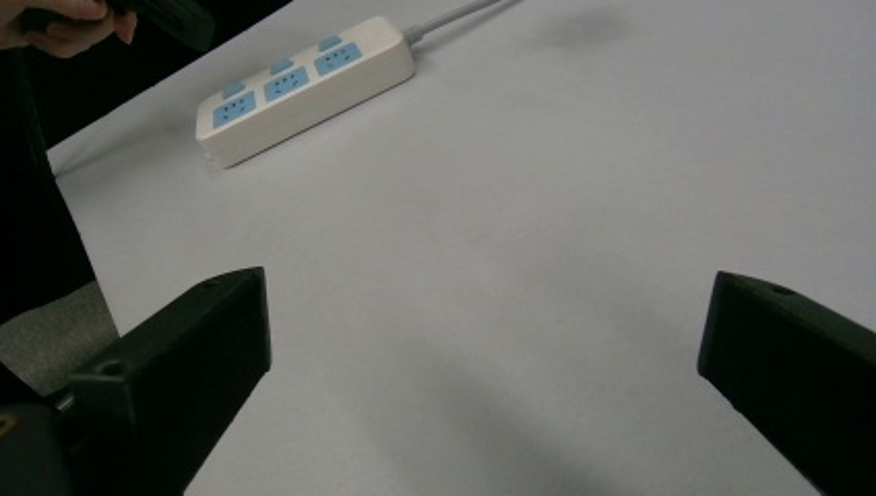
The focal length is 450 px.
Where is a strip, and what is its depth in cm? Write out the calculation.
Position in the image: (304, 87)
Endpoints: (197, 142), (406, 38)
Size in the image = sqrt((406 - 197)^2 + (142 - 38)^2) = 233 px
Actual size: about 16.3 cm
Distance from the camera = focal length * actual size / size in the image = 450 * 16.3 / 233 = 31.5 cm
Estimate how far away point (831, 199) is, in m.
0.171
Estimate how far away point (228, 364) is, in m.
0.078
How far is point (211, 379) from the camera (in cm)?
7.3
